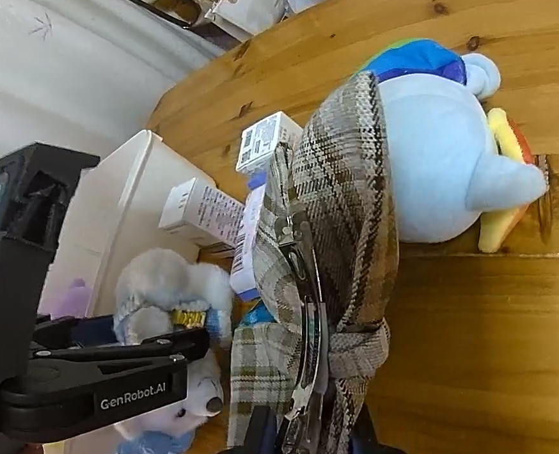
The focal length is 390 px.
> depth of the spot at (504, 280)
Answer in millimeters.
It's 156 millimeters away.
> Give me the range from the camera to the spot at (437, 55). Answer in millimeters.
It's roughly 173 millimeters from the lens.
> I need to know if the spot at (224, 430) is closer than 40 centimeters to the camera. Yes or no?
yes
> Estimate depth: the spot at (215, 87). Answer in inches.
Roughly 18.7 inches.
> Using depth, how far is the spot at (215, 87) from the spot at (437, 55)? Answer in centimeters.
I get 35.1 centimeters.
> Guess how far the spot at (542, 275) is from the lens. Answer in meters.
Approximately 0.144 meters.
